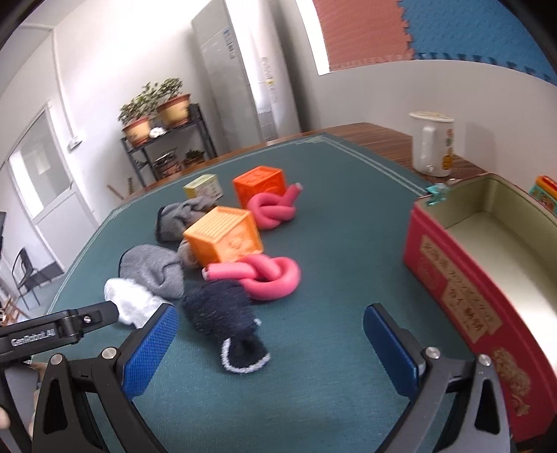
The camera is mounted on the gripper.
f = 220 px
<question>camera to the dark navy sock at pixel (220, 312) longer than camera to the tall white appliance at pixel (235, 78)? (Y/N)</question>
<answer>N</answer>
<question>Estimate the camera's range to the white jug at pixel (431, 143). [millimetres] Answer in a sentence.</question>
<answer>Its depth is about 268 millimeters.</answer>
<question>Could you estimate how far point (305, 273) is from the camera (millimetres)? Tell me briefly.</question>
<answer>206 millimeters.</answer>
<question>Tell me how far into the scene point (214, 144) sits, measured from the camera. [millimetres] Tell me briefly.</question>
<answer>Roughly 1674 millimeters.</answer>
<question>Which has more distance from the camera: point (358, 258) or point (316, 231)? Tell me briefly.</question>
<answer>Point (316, 231).</answer>
